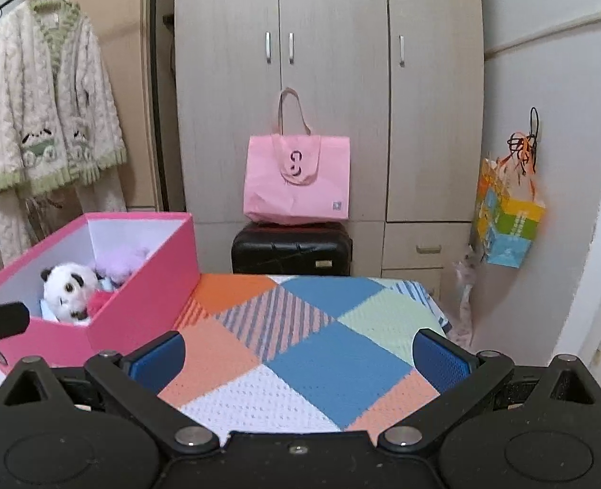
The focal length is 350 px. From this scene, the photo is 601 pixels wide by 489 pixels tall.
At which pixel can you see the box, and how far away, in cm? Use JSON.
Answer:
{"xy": [136, 299], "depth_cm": 33.5}

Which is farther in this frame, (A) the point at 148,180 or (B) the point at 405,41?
(A) the point at 148,180

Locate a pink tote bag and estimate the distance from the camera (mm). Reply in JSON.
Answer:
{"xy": [296, 180], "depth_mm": 1055}

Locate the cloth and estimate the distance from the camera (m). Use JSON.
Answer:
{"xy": [303, 351], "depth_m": 0.394}

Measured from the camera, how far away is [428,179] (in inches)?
46.17

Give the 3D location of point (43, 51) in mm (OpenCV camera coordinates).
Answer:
(-798, -609, 763)

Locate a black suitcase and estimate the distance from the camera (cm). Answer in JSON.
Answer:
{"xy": [291, 249], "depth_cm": 102.6}

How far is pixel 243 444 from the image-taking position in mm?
53

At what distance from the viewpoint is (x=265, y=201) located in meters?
1.058

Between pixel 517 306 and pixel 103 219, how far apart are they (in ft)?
3.413

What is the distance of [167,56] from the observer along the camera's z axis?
124.1cm

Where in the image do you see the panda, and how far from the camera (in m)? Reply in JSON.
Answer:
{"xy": [67, 287], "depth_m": 0.346}

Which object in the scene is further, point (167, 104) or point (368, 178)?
point (167, 104)

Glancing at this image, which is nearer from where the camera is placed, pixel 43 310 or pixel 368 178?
pixel 43 310

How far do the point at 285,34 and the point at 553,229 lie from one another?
95.5 cm

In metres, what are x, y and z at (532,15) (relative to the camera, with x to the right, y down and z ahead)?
(0.648, -0.642, 0.675)

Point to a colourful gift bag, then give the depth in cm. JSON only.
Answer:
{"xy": [507, 219], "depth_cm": 77.4}

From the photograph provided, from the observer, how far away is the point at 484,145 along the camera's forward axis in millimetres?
1129

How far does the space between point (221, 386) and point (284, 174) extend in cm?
80.4

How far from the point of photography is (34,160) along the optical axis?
2.708 feet

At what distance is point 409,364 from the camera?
36.7 centimetres

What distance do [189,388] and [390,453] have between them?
33.1 cm

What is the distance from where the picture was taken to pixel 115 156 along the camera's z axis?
111.1 cm
